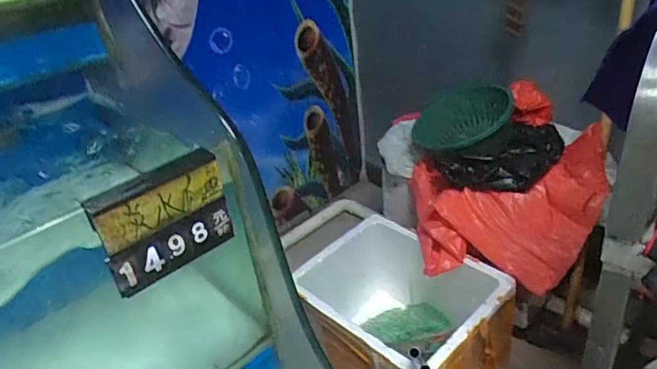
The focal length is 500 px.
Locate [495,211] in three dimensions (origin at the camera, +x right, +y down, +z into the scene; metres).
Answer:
(0.479, 0.077, 1.427)

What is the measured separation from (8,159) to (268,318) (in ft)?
1.249

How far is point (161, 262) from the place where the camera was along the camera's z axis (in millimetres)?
464

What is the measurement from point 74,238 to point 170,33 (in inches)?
57.14

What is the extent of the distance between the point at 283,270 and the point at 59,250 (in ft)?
0.708

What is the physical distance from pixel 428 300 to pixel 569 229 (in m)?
0.535

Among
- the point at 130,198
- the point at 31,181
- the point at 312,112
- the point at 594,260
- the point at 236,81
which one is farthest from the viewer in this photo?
the point at 312,112

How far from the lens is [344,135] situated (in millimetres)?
2674

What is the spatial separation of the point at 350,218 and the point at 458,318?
83.4 cm

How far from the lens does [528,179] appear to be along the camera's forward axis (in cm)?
146.5

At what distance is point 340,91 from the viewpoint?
2.646 meters

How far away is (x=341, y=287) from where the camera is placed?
165.2cm

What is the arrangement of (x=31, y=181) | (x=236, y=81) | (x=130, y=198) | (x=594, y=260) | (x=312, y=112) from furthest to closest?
(x=312, y=112) → (x=236, y=81) → (x=594, y=260) → (x=31, y=181) → (x=130, y=198)

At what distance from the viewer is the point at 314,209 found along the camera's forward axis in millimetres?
2503

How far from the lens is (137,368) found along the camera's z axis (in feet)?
2.015

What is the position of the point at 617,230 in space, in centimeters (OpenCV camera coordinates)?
(37.7, 6.0, 64.8)

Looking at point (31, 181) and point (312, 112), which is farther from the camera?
point (312, 112)

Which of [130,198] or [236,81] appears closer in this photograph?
[130,198]

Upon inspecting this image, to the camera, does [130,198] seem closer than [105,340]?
Yes

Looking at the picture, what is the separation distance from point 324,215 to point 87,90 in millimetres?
1606

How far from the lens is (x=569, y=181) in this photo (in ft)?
4.698

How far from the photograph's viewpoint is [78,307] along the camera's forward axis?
2.059 ft

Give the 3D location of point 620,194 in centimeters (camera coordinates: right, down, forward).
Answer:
(36.6, 1.2, 62.2)
